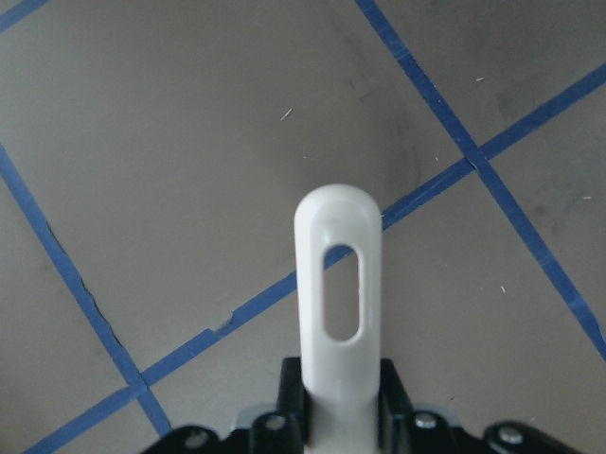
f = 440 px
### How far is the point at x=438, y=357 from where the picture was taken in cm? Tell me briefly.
Maybe 25.9 cm.

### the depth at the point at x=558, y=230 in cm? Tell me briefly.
The camera is 26.1 cm from the point at x=558, y=230.

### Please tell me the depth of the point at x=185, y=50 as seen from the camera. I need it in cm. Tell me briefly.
I'd estimate 27.2 cm.

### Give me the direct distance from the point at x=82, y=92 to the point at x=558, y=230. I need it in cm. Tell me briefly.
Just about 30.2 cm.

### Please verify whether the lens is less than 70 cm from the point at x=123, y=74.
yes

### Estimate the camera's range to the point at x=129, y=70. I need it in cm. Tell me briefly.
It's 27.3 cm away.

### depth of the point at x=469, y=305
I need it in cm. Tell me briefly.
About 26.0 cm from the camera.

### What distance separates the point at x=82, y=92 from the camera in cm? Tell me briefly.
27.3 cm from the camera.

